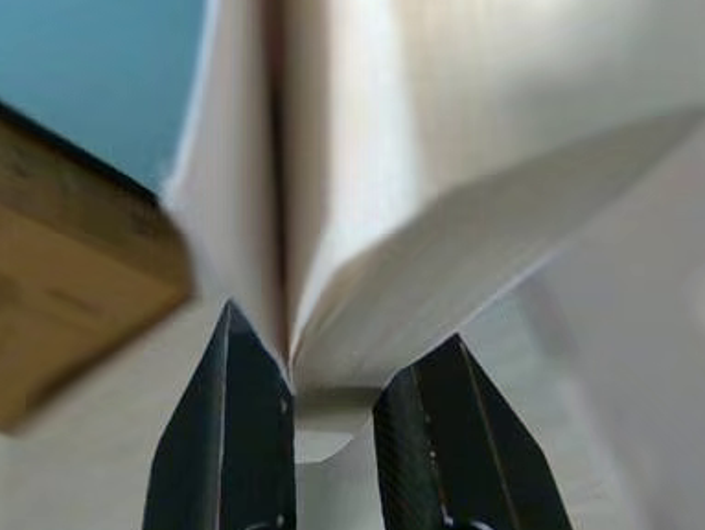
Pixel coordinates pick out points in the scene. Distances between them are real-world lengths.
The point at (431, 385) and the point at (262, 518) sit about 2.2 centimeters from each other.
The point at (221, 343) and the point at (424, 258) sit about 3.1 centimeters from each other.
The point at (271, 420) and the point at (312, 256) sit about 2.1 centimeters from each other.
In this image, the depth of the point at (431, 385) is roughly 7.9 centimeters.
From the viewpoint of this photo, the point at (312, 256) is 6.1 centimeters away.
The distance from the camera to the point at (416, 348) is 7.6 centimeters.
